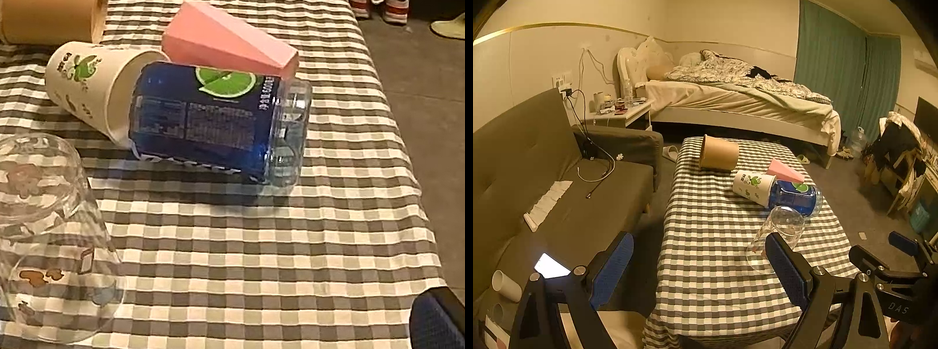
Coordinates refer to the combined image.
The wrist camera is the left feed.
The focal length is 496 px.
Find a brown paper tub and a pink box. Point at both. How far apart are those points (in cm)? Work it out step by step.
Brown paper tub: pixel (51, 2), depth ≈ 40.2 cm
Pink box: pixel (231, 42), depth ≈ 36.1 cm
Gap across the image ≈ 16.0 cm
Depth gap = 40.2 − 36.1 = 4.1 cm
Total distance = √(gap across the image² + depth gap²) = √(16.0² + 4.1²) = 16.5 cm
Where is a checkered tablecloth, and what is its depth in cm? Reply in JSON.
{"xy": [224, 328], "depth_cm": 25.2}
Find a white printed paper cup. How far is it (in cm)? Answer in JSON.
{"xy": [96, 87], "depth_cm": 31.8}
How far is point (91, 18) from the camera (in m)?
0.41
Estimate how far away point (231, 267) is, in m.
0.28
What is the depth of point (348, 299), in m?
0.26
